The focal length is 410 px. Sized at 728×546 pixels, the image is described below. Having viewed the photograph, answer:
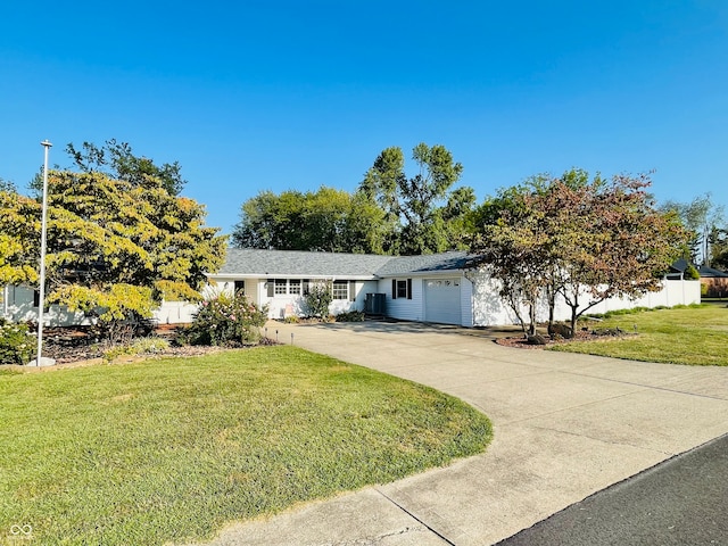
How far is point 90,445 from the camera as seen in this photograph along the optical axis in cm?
444

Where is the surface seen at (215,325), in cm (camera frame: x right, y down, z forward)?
(-446, 159, 1234)

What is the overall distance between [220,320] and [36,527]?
963cm

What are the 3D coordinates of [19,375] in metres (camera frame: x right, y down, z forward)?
(-6.84, 2.04, 8.16)

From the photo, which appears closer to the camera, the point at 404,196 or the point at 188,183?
the point at 188,183

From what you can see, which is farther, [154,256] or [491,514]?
[154,256]

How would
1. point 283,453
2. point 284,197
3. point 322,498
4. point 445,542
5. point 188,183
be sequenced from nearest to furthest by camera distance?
point 445,542 → point 322,498 → point 283,453 → point 188,183 → point 284,197

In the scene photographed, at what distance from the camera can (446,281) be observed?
19562mm

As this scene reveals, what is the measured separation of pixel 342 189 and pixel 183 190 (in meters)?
15.3

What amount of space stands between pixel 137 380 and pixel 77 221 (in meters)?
5.14

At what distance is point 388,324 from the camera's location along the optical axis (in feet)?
63.2

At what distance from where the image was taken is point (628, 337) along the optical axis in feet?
45.2

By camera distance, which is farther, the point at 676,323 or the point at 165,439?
the point at 676,323

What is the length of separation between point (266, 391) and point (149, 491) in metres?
3.40

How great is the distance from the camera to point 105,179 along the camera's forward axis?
37.4 feet

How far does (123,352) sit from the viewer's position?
10.4m

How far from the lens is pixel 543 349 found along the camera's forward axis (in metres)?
11.9

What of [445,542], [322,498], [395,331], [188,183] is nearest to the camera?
[445,542]

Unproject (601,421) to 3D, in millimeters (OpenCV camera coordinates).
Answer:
(3132, 1960, 5422)

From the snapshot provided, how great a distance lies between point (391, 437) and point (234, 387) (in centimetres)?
351

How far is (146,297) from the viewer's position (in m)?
11.4

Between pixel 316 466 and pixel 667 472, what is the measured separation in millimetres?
3332

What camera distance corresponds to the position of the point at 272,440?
460cm
